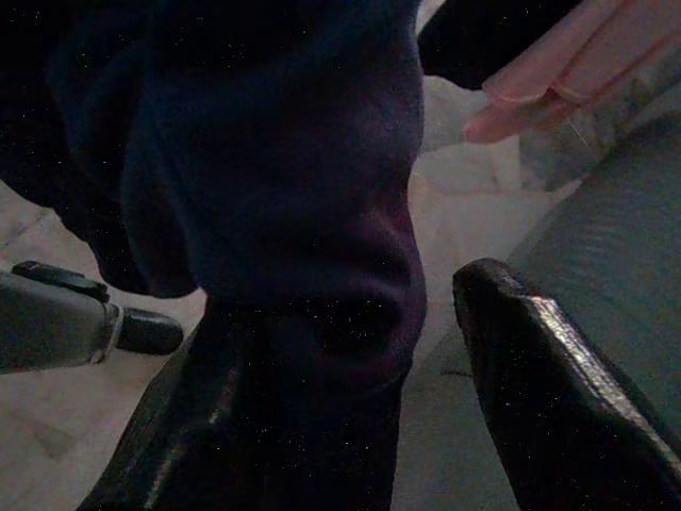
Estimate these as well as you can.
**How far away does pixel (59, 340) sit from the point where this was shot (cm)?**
Approx. 38 cm.

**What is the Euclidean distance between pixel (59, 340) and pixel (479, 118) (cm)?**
Approx. 65 cm.

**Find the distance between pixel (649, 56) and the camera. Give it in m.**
Approx. 0.53 m.

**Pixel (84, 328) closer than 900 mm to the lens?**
Yes.

